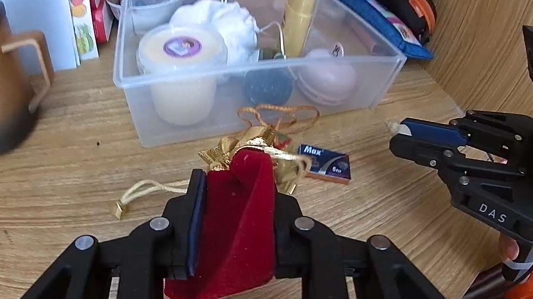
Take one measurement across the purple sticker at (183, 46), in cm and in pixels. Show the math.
Physical size ≈ 2.9 cm
Endpoints: (163, 46), (201, 46)
Apparent size = 201 - 163 = 38 px
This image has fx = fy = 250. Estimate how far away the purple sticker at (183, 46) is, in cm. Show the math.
Distance from the camera = focal length · physical size / apparent size = 250 · 2.9 / 38 = 19.1 cm
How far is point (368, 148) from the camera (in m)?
0.219
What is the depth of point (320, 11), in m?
0.312
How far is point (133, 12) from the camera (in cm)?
25.0
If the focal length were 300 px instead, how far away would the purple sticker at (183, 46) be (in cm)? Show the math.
Distance from the camera = focal length · physical size / apparent size = 300 · 2.9 / 38 = 22.9 cm
